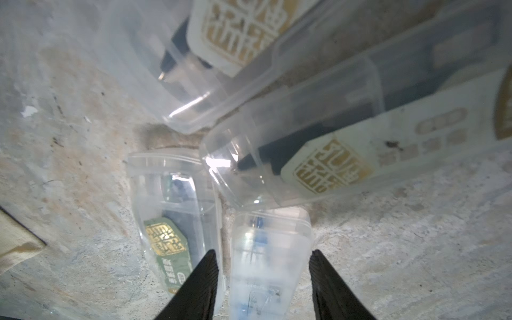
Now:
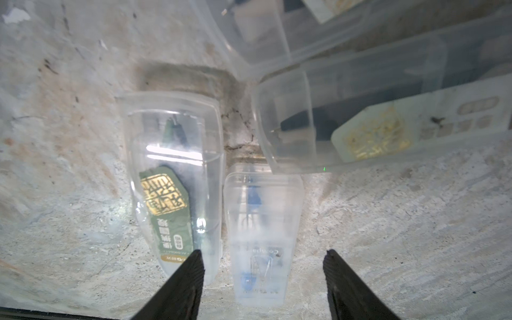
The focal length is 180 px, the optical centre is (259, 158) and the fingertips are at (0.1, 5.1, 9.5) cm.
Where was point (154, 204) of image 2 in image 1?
[158, 247]
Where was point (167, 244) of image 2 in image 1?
[172, 280]
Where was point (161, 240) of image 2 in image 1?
[166, 276]
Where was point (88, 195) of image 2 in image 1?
[106, 236]
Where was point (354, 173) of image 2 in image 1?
[337, 198]
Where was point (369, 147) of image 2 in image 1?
[325, 179]
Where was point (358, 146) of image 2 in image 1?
[312, 179]
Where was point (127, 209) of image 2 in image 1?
[137, 246]
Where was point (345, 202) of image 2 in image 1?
[337, 228]
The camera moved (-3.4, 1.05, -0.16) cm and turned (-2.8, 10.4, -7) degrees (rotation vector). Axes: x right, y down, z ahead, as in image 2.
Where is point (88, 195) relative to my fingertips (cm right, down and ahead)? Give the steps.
Match in image 1: (106, 236)
Lens distortion: small
Corrected for the turn = (106, 236) rotated by (2.8, -10.4, 7) degrees = (32, 216)
Disparity in x = 32 − 88 = -56 px
Pixels from centre = 32 − 259 = -227 px
Depth = (focal length × move right − pixels from centre × move ahead) ÷ disparity = (180 × (-3.4) − (-227) × (-0.16)) ÷ (-56) = (-612 − 36.32) ÷ (-56) = -648.32 ÷ (-56) = 11.6 cm
Right of the camera ≈ -11.1 cm
Down from the camera ≈ 2.2 cm
From the fingertips = (right, down, depth) − fingertips = (-11.1, 2.2, 11.6) − (0.1, 5.1, 9.5) = (-11.2, -2.9, 2.1) cm
Would the fingertips close on that exact spot? no
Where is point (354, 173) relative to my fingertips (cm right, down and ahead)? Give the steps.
Match in image 1: (337, 198)
Lens distortion: small
Corrected for the turn = (337, 198) rotated by (2.8, -10.4, 7) degrees = (296, 194)
Disparity in x = 296 − 354 = -58 px
Pixels from centre = 296 − 259 = 37 px
Depth = (focal length × move right − pixels from centre × move ahead) ÷ disparity = (180 × (-3.4) − 37 × (-0.16)) ÷ (-58) = (-612 − (-5.92)) ÷ (-58) = -606.08 ÷ (-58) = 10.4 cm
Right of the camera = (x − centre x) × depth ÷ focal length = (354 − 259) × 10.4 ÷ 180 = 5.5 cm
Down from the camera = (y − centre y) × depth ÷ focal length = (173 − 158) × 10.4 ÷ 180 = 0.9 cm
From the fingertips = (right, down, depth) − fingertips = (5.5, 0.9, 10.4) − (0.1, 5.1, 9.5) = (5.4, -4.2, 0.9) cm
Would the fingertips close on that exact spot? no
